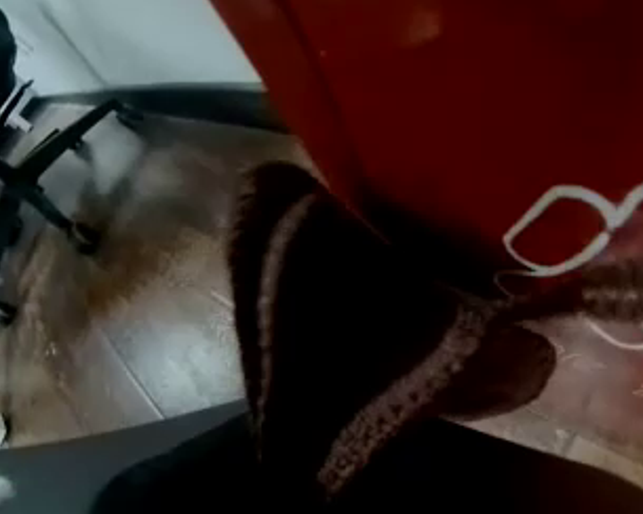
Estimate the true distance between the point at [138, 203] and the point at [102, 148].
=> 14.6 in
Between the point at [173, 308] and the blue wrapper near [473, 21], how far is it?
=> can't see any blue wrapper
Please tell me the depth of the dark skirting board near [176, 102] as seen from the camera.
=> 21.9 in
Need depth of the point at [249, 127] from the camera.
=> 19.4 in
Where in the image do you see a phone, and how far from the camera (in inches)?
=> no phone in this image
